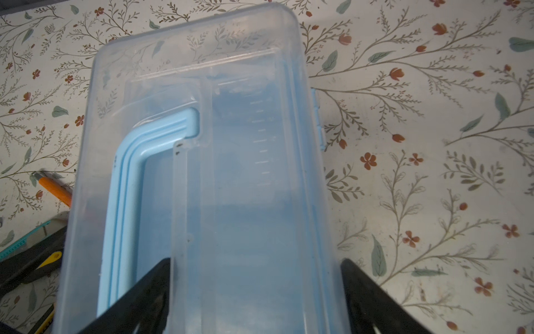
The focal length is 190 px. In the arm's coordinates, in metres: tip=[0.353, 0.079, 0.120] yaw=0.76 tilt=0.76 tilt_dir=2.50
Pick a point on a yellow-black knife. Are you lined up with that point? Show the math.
Yellow-black knife: pixel (49, 260)
Going straight down, the gripper lands at: (271, 243)
Error right in the picture ~ -0.260 m
Error up in the picture ~ -0.020 m
Picture right, in the arm's axes = (cos(yaw), sin(yaw)) = (cos(0.76), sin(0.76)) = (0.725, 0.689)
Picture up, in the arm's axes = (-sin(yaw), cos(yaw)) = (-0.689, 0.725)
Move = error right * picture right + error up * picture up = -0.260 * (0.725, 0.689) + (-0.020) * (-0.689, 0.725) = (-0.175, -0.194) m
Target = tip + move = (0.353, 0.079) + (-0.175, -0.194) = (0.178, -0.115) m
Length of the move = sqrt((-0.175)**2 + (-0.194)**2) = 0.261 m
Lined up (within 0.02 m)? 0.261 >= 0.02, so no
